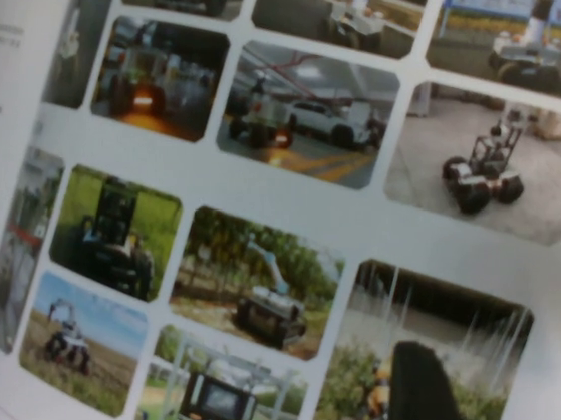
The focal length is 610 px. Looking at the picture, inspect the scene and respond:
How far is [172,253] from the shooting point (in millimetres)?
154

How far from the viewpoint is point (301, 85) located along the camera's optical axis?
14.9 centimetres

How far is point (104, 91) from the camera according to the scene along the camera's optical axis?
168 mm

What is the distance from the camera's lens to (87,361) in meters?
0.160

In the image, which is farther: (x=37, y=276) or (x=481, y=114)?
(x=37, y=276)

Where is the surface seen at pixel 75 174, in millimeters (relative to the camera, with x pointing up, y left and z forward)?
(10, 57, 170)

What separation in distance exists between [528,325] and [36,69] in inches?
6.35

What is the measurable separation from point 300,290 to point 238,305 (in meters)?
0.016

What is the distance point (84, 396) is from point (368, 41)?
11.5 centimetres

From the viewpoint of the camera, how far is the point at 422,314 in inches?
5.52

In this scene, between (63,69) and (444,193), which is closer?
(444,193)

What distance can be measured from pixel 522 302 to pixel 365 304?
3.4 cm

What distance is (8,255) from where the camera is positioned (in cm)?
18.5

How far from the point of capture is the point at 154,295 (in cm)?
15.5

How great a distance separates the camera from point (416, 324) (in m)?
0.140

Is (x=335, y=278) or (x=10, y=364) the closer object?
(x=335, y=278)

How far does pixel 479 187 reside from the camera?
139 millimetres

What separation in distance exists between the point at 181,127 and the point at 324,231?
4.6cm

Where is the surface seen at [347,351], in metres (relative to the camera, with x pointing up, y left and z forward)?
(-0.033, -0.016, 0.143)

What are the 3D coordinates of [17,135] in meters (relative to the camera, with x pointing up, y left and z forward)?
(0.024, 0.084, 0.196)
